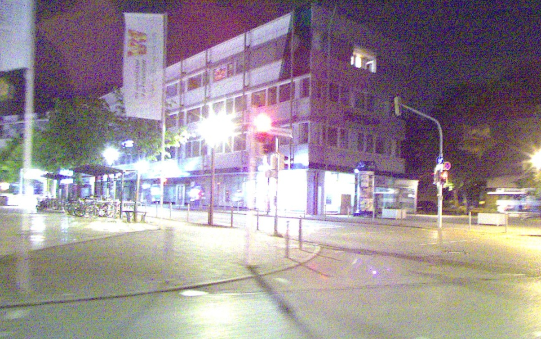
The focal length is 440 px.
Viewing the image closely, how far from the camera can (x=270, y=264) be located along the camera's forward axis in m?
9.53

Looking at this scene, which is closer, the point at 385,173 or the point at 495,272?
the point at 495,272

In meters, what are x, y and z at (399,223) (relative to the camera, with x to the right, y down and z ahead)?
(7.15, 2.89, 24.14)

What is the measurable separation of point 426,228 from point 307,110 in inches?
644

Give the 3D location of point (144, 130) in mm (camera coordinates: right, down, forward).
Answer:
(-5662, -1662, 20195)

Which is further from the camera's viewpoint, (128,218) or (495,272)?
(128,218)

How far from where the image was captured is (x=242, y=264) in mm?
9451

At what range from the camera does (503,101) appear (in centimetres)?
6369

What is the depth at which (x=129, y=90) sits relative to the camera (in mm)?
16920

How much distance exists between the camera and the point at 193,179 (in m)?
50.4

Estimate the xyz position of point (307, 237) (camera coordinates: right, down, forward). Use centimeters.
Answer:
(138, 240, 1623)

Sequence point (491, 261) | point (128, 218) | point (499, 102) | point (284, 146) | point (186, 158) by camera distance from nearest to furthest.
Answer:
point (491, 261) → point (128, 218) → point (284, 146) → point (186, 158) → point (499, 102)

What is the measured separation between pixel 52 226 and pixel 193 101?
33.1m

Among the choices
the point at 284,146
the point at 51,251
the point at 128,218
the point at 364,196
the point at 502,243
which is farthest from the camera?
the point at 284,146

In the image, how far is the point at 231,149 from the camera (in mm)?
42851

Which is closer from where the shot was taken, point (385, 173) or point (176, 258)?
point (176, 258)

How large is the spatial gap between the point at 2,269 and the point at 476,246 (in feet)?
42.7

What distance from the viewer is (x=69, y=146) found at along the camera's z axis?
93.5ft

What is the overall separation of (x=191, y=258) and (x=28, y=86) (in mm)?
5073

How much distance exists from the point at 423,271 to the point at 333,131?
3385cm

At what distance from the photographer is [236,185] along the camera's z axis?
4478 centimetres

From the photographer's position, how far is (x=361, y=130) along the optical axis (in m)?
39.3

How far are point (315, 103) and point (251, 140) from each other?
26.1 m
